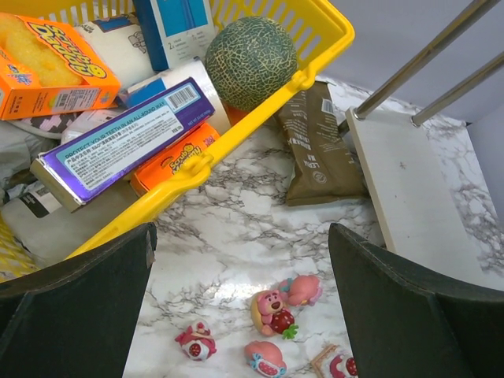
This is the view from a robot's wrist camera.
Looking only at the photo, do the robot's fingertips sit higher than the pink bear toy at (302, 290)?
Yes.

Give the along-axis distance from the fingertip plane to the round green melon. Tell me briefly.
Roughly 267mm.

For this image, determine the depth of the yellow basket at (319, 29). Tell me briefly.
397mm.

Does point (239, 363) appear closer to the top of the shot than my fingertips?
No.

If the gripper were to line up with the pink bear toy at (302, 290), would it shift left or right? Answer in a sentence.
I'd say right.

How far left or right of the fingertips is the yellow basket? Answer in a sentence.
I'd say 91mm right.

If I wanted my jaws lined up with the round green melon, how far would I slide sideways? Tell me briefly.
Roughly 3mm right for the round green melon.

